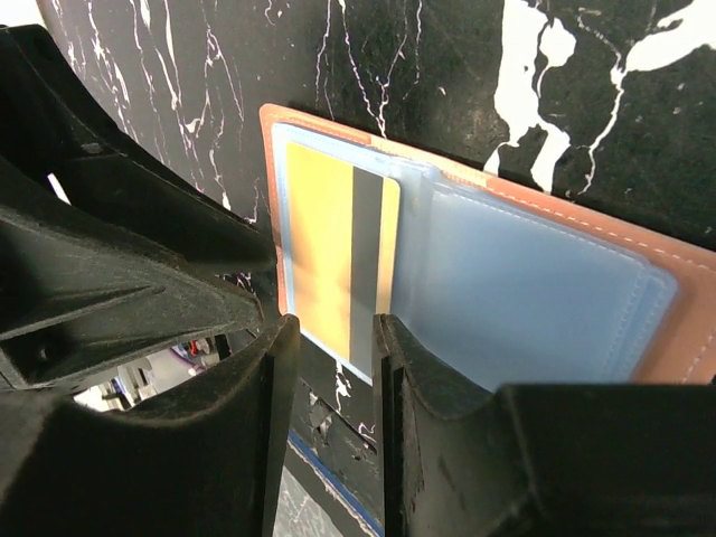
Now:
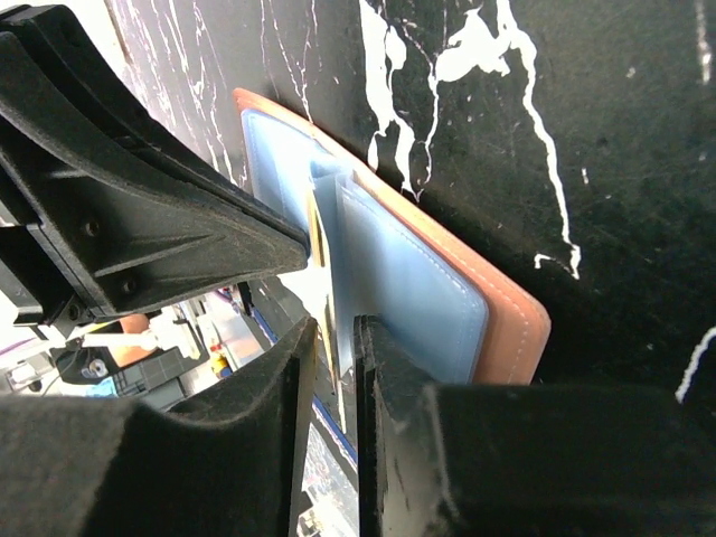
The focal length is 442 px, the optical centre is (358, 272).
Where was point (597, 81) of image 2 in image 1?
out of view
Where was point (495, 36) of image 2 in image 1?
out of view
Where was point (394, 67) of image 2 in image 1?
[550, 65]
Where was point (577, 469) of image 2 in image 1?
on the gripper
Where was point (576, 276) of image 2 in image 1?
out of view
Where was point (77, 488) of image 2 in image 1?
on the gripper
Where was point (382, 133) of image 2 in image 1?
[512, 143]
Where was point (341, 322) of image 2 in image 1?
hidden
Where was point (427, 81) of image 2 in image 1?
[609, 74]
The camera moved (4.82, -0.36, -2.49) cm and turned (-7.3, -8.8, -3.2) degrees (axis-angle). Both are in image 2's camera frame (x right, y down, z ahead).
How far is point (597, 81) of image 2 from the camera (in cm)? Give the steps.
Same point in image 1: out of view, so can't triangulate
Estimated depth ≈ 6.5 cm
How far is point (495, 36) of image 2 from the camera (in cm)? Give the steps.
Same point in image 1: out of view, so can't triangulate
Estimated depth ≈ 7.7 cm
